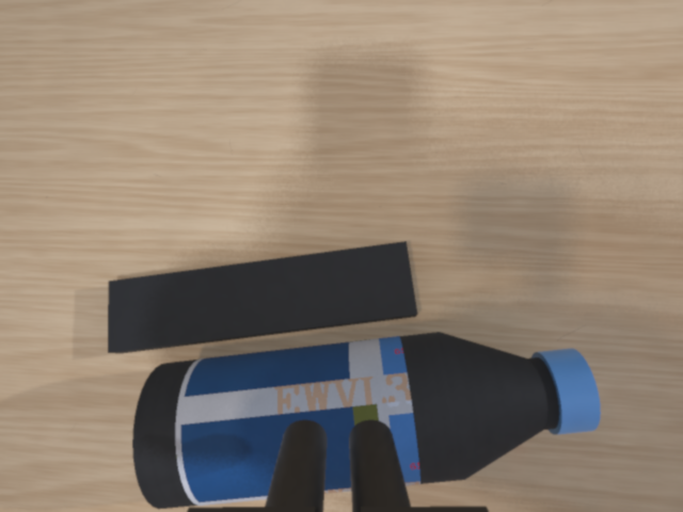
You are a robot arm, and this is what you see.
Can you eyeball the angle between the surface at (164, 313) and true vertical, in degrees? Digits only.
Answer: 90
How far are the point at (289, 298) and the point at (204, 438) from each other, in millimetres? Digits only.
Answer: 71
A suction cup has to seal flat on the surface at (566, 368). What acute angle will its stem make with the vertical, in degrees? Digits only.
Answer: 34
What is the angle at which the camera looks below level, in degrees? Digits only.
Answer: 76
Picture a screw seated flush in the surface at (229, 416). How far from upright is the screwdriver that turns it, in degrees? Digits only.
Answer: 12
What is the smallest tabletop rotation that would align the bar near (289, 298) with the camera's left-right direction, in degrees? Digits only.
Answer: 7
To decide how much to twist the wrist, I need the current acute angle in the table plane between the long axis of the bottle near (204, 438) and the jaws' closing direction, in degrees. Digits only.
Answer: 6
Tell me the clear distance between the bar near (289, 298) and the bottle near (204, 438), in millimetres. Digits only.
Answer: 12
